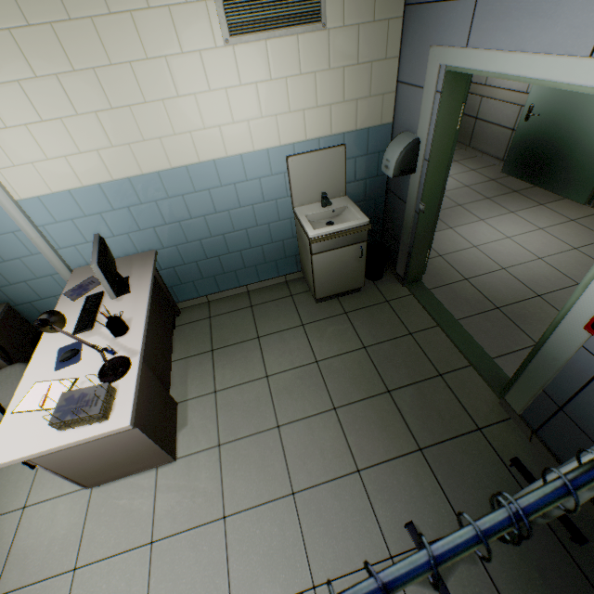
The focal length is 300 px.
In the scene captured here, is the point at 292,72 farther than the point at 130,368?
Yes

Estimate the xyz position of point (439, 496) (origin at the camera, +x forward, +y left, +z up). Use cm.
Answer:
(203, -97, -136)

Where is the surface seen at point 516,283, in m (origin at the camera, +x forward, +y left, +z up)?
(3.35, -2.48, 0.15)

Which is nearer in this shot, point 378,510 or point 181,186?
point 378,510

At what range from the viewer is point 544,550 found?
1780 mm

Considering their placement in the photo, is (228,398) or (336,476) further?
(228,398)

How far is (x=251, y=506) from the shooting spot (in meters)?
2.11

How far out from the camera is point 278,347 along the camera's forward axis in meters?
3.08

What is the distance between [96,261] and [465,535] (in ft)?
8.52

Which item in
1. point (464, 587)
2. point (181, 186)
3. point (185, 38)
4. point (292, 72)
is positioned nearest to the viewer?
point (464, 587)

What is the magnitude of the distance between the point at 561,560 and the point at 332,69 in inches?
147

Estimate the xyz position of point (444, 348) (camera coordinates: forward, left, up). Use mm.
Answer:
(2854, -1413, -495)

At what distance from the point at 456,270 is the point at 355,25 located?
2.67 metres

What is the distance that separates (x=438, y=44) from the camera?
2.09 m

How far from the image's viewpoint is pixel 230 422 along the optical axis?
8.41 ft

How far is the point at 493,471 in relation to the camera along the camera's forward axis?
6.88 ft

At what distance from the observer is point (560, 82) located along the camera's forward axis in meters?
1.42

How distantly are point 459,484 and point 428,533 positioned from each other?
0.40 meters

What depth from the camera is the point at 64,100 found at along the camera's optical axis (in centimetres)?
217

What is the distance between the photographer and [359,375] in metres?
2.75

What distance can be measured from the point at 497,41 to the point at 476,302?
230 cm

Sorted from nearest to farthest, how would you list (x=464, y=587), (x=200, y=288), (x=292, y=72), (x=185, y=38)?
(x=464, y=587)
(x=185, y=38)
(x=292, y=72)
(x=200, y=288)

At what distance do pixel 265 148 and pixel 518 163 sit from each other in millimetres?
4583
